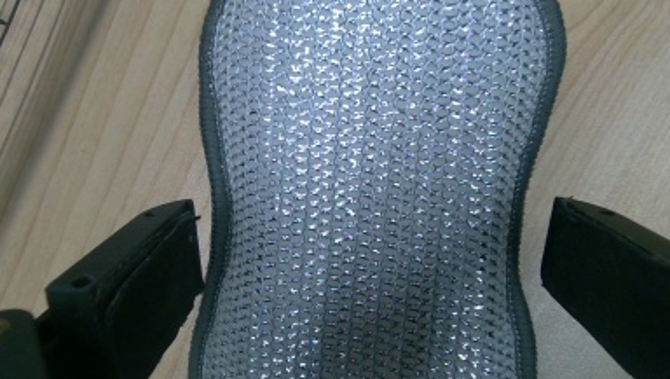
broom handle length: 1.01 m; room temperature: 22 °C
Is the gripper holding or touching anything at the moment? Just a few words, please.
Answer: No, nothing clearly held
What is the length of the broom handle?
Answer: The broom handle is 1.01 m long.
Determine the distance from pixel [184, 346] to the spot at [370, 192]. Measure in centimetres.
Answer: 8.4 centimetres
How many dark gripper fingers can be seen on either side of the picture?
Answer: There are two dark gripper fingers, one on each side.
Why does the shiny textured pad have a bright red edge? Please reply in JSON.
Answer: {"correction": "The edge of the pad is not bright red; it is dark grey."}
